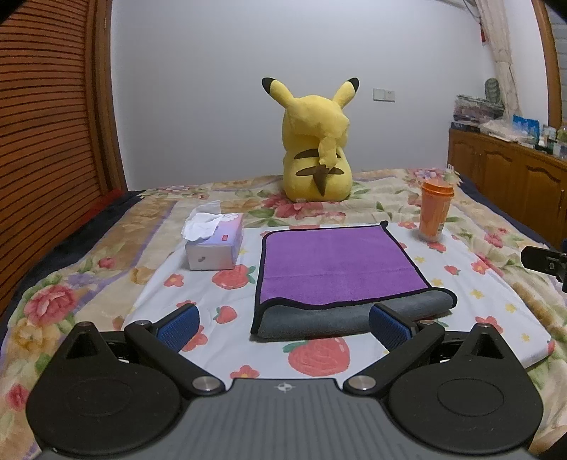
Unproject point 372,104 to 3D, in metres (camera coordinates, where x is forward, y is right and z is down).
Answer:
(1.619, 0.610, -1.001)

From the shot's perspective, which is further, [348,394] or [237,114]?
[237,114]

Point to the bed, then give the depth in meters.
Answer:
[71, 276], 0.427 meters

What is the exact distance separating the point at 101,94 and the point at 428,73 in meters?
2.073

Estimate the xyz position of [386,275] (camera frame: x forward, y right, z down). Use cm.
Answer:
(44.9, 18.0, 5.5)

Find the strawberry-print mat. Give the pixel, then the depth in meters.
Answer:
(496,304), 0.343 meters

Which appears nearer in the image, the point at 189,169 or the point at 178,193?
the point at 178,193

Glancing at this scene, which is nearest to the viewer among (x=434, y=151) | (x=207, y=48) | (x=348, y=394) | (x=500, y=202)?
(x=348, y=394)

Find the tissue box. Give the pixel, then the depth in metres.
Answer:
[214, 244], 0.470 metres

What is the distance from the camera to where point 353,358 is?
0.299 meters

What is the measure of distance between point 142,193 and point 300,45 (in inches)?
55.23

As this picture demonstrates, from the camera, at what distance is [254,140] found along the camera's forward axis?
171.6 centimetres

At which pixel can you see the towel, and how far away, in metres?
(333, 269), 0.474 metres

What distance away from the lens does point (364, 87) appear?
156.2 centimetres

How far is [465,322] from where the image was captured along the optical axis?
324mm

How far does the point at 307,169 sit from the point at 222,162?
1.159 metres

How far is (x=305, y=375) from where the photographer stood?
0.924 feet

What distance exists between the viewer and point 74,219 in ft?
2.079

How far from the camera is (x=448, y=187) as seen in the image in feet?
1.631

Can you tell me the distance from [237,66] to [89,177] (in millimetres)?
1267

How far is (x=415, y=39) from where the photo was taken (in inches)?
52.81
